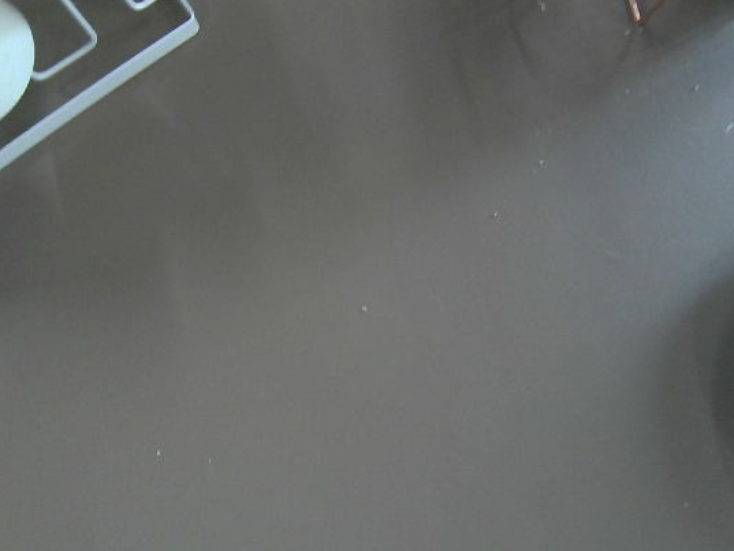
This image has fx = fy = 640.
distance from camera to the surface at [320, 244]?
Answer: 0.403 meters.
Work out how far the surface at [714, 528] is from the camera's viewpoint.
Answer: 0.389 meters.
In this picture, how far from the camera is the surface at [539, 222]?
Answer: 0.410 meters.
Along the viewing direction, how far away is the surface at [51, 420]?
Answer: 0.384 meters.
Looking at this photo, what's the depth of the surface at [428, 90]?
Answer: 0.418 meters.
Estimate the camera's range to the surface at [198, 253].
Answer: 0.400 meters.
Compute the depth of the surface at [187, 134] in camera coordinates.
Answer: 0.409 meters.
Taking depth into account, what's the distance between the surface at [714, 528] and the surface at [187, 134]?
Answer: 0.416 meters.
